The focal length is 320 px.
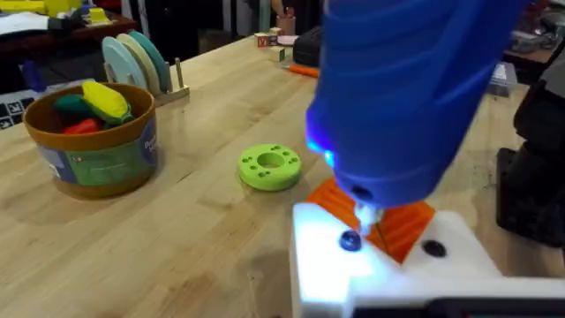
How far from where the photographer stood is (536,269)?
1.156 feet

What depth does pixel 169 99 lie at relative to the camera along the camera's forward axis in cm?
61.3

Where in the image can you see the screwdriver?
(406, 88)

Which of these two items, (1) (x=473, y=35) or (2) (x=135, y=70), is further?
(2) (x=135, y=70)

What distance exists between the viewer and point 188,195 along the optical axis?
0.412 metres

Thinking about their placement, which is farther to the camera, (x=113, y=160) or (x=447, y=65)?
(x=113, y=160)

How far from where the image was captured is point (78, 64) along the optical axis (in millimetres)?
1391

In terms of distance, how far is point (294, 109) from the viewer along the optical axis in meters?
0.621

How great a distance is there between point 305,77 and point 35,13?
130.9 cm

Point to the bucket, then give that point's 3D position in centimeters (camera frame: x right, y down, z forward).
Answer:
(93,145), at (-20.1, -1.8, 34.5)

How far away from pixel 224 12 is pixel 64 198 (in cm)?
255.0

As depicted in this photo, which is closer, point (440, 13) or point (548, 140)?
point (440, 13)

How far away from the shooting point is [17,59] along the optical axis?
1236mm

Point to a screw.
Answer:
(350, 240)

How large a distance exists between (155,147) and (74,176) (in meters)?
0.098

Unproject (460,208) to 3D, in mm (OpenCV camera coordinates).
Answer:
(238, 60, 425)

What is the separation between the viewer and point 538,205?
1.350 ft

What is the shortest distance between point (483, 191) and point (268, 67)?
54.2 centimetres

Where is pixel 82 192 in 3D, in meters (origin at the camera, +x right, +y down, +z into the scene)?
(-0.236, 0.036, 0.384)

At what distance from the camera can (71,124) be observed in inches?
16.66
